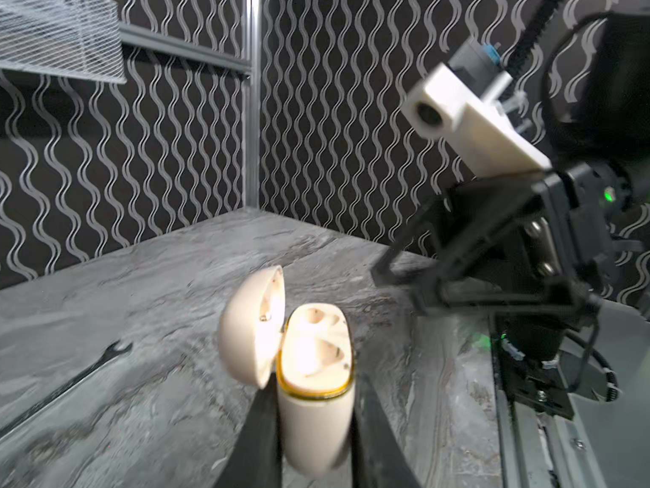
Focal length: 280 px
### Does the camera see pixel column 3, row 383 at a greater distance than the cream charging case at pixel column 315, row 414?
Yes

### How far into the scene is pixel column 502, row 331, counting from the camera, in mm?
467

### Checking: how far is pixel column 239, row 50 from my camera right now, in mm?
794

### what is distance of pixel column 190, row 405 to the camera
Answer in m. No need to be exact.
0.32

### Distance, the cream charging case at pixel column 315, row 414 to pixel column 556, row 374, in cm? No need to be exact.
47

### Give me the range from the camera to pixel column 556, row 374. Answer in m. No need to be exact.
0.40

